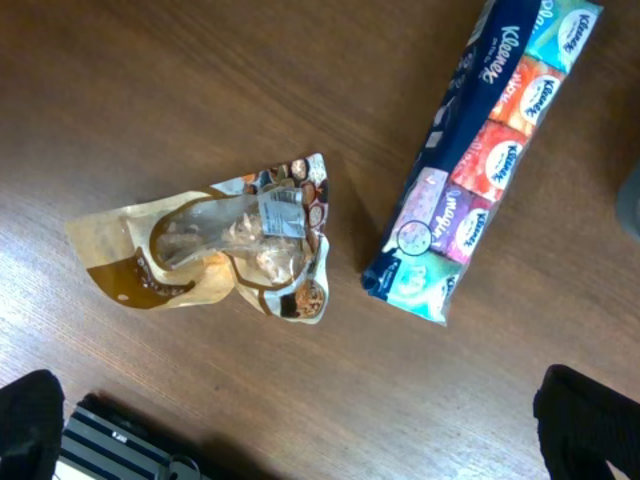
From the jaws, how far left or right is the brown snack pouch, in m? left: 0.076 m
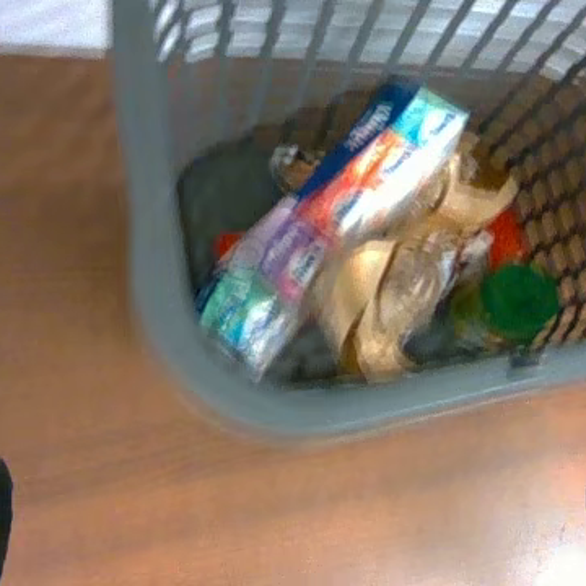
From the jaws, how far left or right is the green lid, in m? right: 0.169 m
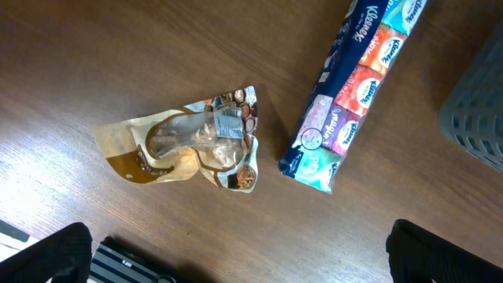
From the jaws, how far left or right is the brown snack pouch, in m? left: 0.078 m
